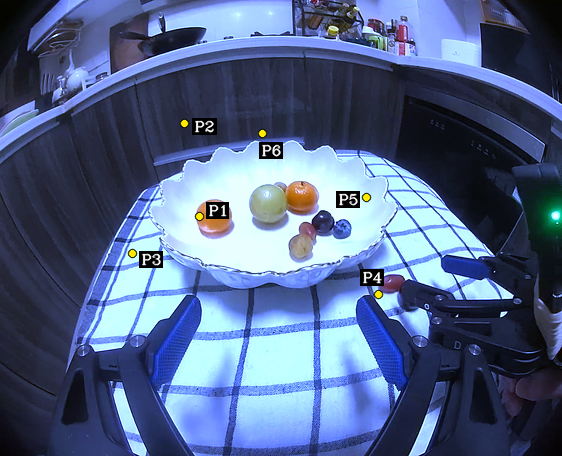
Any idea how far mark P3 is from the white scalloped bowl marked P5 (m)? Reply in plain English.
I'd say 0.320 m.
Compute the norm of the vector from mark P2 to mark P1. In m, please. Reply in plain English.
Somewhere around 0.583 m.
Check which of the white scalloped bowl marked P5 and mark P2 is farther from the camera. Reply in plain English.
The farther one is mark P2.
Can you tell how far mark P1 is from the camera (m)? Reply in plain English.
It's 0.241 m away.
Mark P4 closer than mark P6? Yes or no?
yes
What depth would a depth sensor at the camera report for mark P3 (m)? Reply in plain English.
The camera is 0.243 m from mark P3.
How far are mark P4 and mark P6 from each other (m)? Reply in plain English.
Close to 0.684 m.
